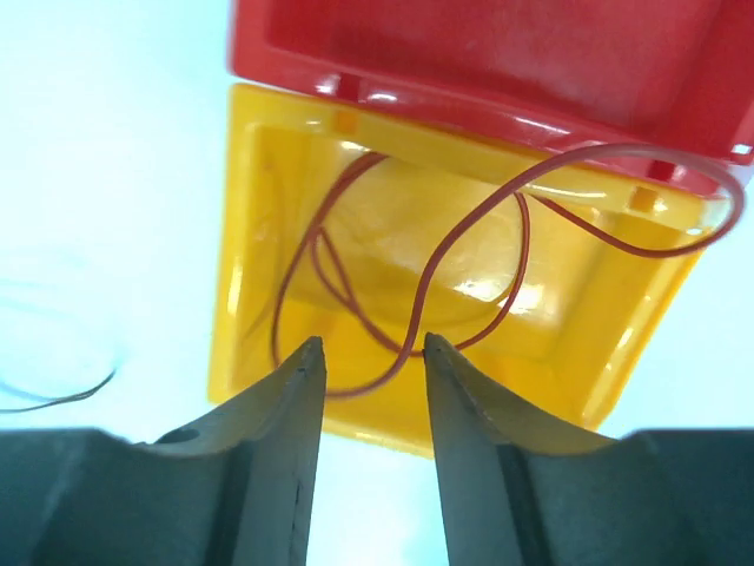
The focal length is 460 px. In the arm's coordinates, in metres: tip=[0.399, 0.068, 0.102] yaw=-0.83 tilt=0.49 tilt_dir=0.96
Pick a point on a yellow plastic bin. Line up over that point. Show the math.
Yellow plastic bin: at (587, 309)
Going straight down, the gripper lands at: (396, 257)
Gap right in the picture ≈ 0.094 m
Gap up in the picture ≈ -0.022 m
Picture right, in the arm's axes = (cos(yaw), sin(yaw)) = (cos(-0.83), sin(-0.83)) = (0.675, -0.738)
Picture up, in the arm's axes = (-sin(yaw), cos(yaw)) = (0.738, 0.675)
Move = gap right × picture right + gap up × picture up = 0.094 × (0.675, -0.738) + (-0.022) × (0.738, 0.675) = (0.047, -0.084) m
New position = tip + move = (0.399, 0.068) + (0.047, -0.084) = (0.446, -0.016) m
Distance to move = √(0.047² + (-0.084)²) = 0.096 m
Lined up to begin with (within 0.02 m)? 0.096 ≥ 0.02, so no
